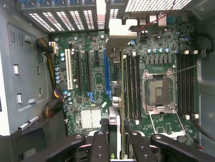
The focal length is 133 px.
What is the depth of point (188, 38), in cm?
29.3
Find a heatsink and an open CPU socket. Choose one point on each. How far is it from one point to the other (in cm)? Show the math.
Heatsink: pixel (90, 119), depth ≈ 29.7 cm
Open CPU socket: pixel (159, 89), depth ≈ 30.1 cm
Offset across the image ≈ 17.0 cm
Depth offset = 30.1 − 29.7 = 0.4 cm
Distance = √(offset across the image² + depth offset²) = √(17.0² + 0.4²) = 17.0 cm
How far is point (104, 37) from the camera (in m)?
0.292
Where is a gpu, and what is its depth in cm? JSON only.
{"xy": [115, 123], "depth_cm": 13.1}
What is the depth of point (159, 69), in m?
0.300
